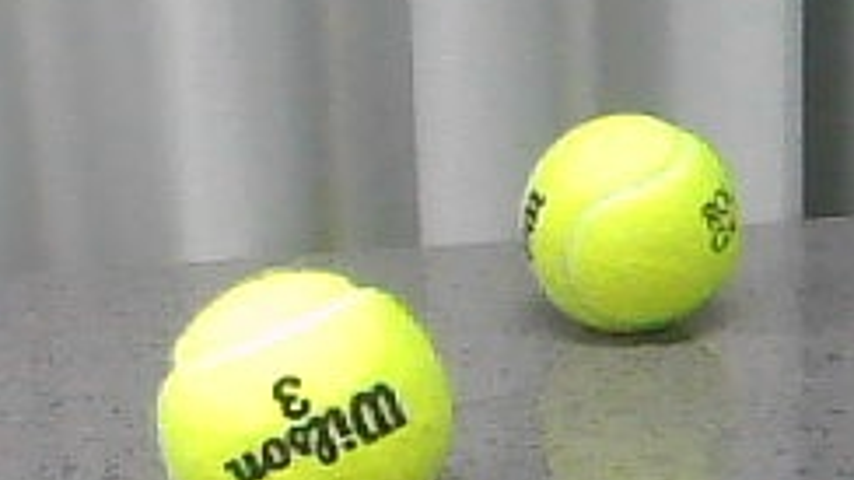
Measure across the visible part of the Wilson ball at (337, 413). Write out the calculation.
Physical size ≈ 6.7 cm
Edges: (159, 413), (453, 413)
Apparent size = 453 - 159 = 294 px
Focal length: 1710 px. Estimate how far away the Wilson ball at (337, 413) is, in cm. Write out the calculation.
Distance = focal length * physical size / apparent size = 1710 * 6.7 / 294 = 39.0 cm
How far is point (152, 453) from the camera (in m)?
0.48
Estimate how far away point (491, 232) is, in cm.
67.4
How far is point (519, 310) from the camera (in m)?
0.58
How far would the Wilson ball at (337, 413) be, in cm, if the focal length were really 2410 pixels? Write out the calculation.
Distance = focal length * physical size / apparent size = 2410 * 6.7 / 294 = 54.9 cm
